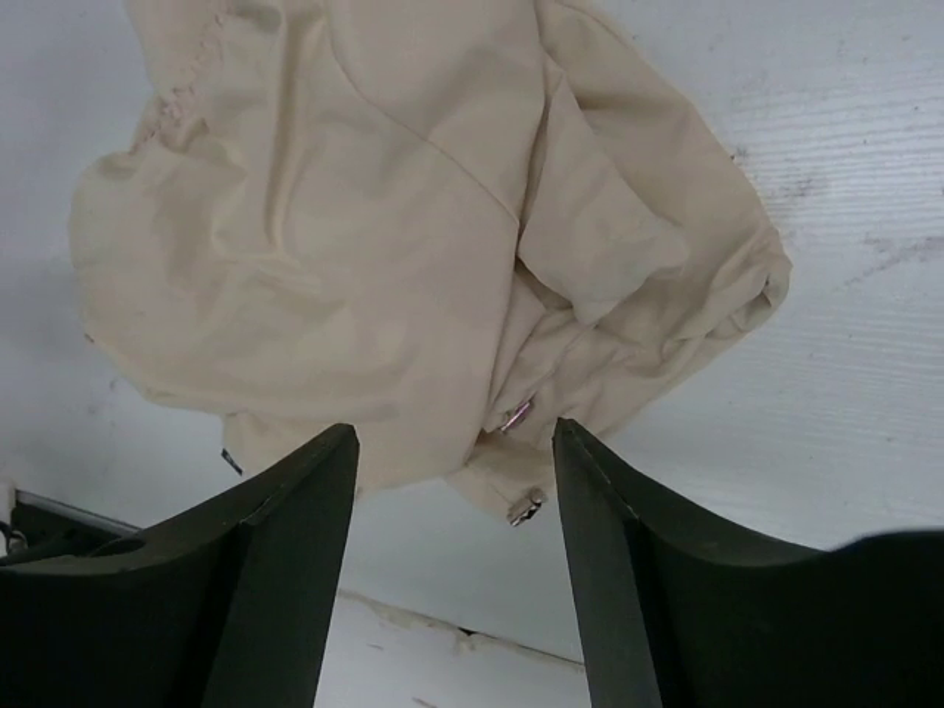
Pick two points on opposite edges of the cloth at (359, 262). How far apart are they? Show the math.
True size ≈ 39.5 cm
Edge pixels: (74, 262), (789, 262)
Apparent size = 789 − 74 = 715 px
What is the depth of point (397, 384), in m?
0.30
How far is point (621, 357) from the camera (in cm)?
29.6
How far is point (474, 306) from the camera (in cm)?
28.4
